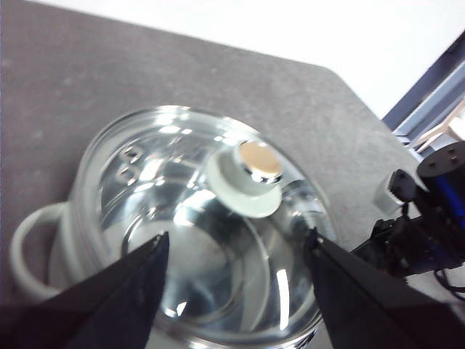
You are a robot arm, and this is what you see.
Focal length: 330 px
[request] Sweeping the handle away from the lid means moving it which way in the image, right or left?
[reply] Left.
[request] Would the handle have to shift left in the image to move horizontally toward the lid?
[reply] No.
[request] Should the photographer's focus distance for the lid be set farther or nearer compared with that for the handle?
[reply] Farther.
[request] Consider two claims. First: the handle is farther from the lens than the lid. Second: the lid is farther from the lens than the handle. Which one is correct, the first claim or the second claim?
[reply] The second claim.
